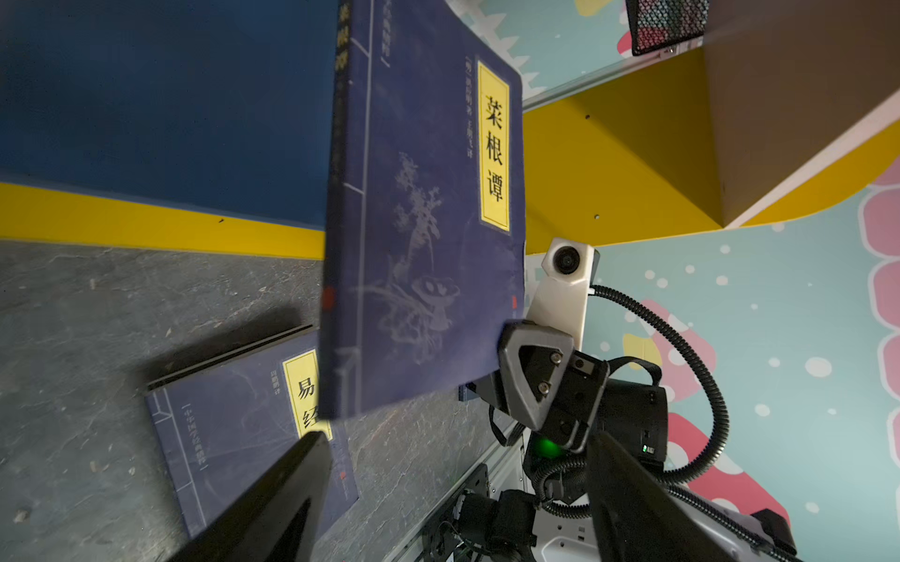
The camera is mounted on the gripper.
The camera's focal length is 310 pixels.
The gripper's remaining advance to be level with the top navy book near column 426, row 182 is 7.2 cm.
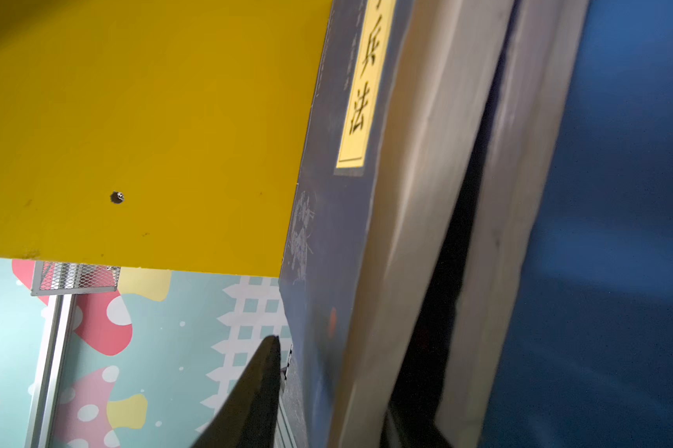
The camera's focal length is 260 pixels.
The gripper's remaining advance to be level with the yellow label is 3.6 cm.
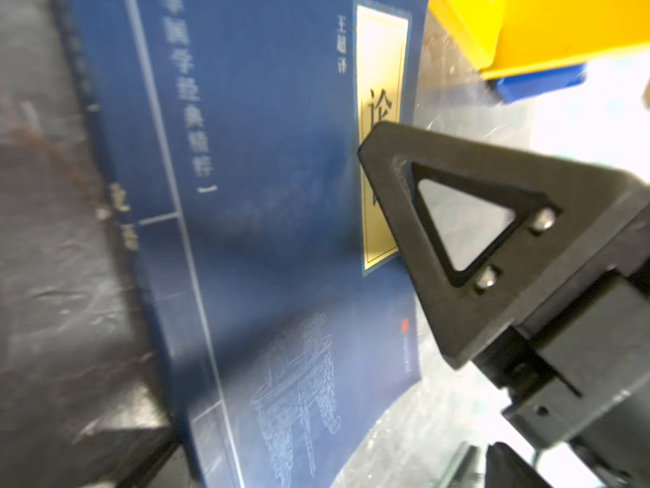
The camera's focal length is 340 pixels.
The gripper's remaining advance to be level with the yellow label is 10.2 cm.
